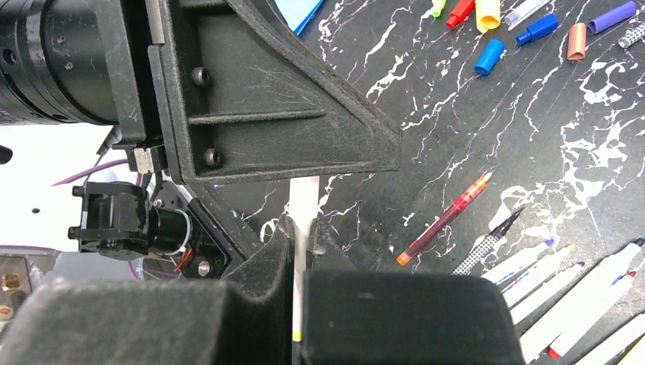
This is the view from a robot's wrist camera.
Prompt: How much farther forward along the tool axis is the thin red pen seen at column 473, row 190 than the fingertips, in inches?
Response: 4.3 in

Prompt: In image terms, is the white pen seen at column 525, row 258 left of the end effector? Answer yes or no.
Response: no

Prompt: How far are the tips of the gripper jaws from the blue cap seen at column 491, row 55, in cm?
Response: 28.5 cm

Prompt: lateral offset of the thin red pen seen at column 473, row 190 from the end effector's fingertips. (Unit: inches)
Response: right 5.9 in

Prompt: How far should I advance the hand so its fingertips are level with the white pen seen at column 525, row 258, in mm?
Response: 45 mm

